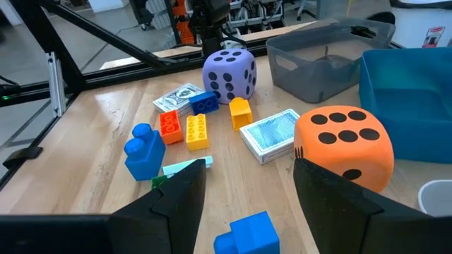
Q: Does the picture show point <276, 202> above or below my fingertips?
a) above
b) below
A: b)
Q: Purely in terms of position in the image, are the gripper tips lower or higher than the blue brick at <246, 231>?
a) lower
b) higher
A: b)
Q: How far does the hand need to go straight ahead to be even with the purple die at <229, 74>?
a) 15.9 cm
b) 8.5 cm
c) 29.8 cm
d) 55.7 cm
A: c)
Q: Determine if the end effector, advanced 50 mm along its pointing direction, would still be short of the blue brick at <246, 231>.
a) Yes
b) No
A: a)
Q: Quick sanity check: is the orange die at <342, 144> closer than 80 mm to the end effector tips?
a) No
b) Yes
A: a)
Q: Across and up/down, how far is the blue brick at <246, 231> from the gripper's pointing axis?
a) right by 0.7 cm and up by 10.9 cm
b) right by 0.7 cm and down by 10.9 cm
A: b)
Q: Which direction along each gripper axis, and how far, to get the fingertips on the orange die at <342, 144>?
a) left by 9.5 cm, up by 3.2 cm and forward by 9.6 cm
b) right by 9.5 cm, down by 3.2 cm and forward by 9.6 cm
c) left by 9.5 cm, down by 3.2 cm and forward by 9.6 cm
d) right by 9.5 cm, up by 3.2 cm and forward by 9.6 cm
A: b)
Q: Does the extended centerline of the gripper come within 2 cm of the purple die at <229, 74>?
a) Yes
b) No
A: a)
